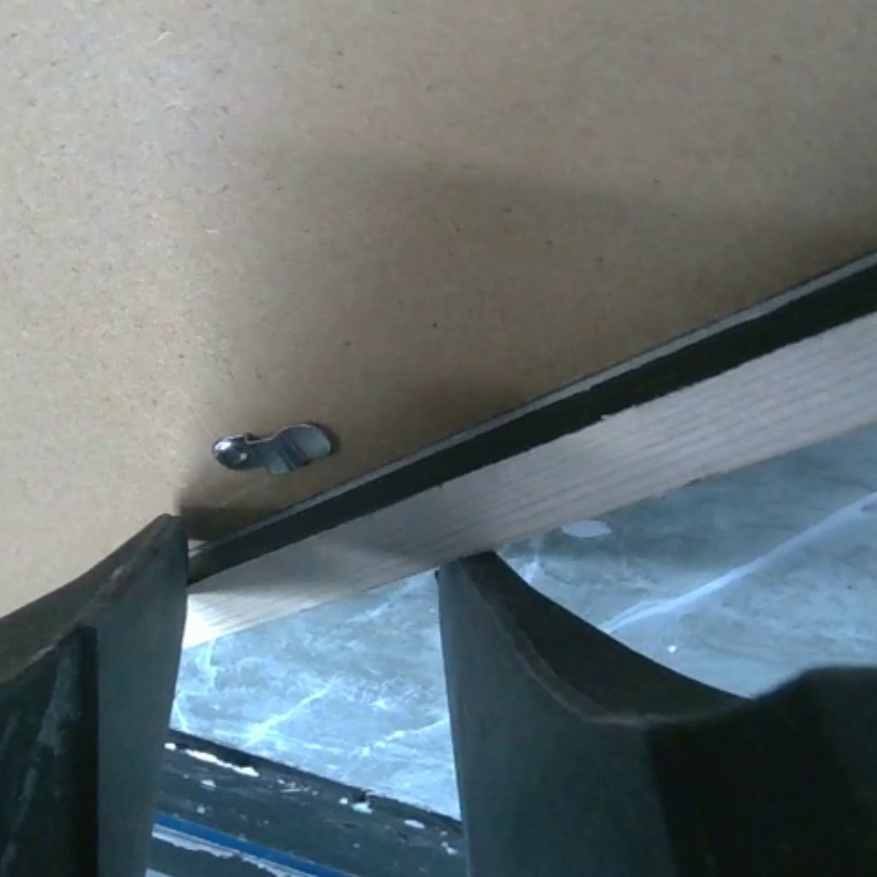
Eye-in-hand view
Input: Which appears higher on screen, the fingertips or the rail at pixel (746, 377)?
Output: The rail at pixel (746, 377)
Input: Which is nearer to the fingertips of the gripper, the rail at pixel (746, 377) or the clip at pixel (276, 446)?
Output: The clip
